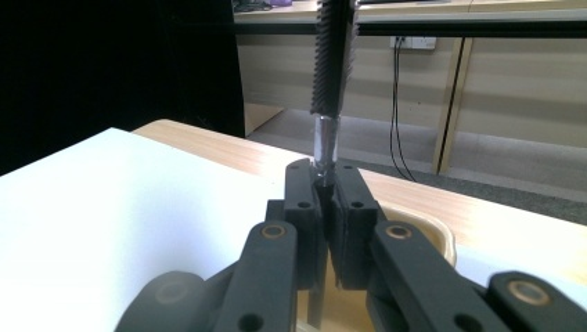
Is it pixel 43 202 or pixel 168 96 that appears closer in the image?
pixel 43 202

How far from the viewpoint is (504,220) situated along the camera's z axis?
0.308 meters

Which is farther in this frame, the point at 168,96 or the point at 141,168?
the point at 168,96

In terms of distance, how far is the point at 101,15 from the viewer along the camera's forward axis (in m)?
1.211

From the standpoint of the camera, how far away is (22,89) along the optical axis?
1.037 m

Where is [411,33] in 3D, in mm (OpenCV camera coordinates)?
(339, -375, 854)

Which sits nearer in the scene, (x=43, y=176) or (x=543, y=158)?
(x=43, y=176)

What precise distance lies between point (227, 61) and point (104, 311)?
47.29 inches

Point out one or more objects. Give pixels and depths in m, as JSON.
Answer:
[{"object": "thin spiral brush", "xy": [332, 62], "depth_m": 0.073}]

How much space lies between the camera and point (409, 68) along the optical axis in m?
1.261

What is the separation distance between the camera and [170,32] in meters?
1.384

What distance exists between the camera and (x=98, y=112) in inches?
50.00

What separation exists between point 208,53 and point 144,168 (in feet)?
3.407

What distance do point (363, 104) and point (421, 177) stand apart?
18.05 inches

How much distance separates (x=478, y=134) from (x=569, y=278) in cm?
120.8

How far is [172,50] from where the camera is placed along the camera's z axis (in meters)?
1.418

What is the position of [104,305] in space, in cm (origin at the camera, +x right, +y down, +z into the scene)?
(-15.7, 11.7, 24.9)

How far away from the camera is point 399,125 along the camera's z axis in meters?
1.441
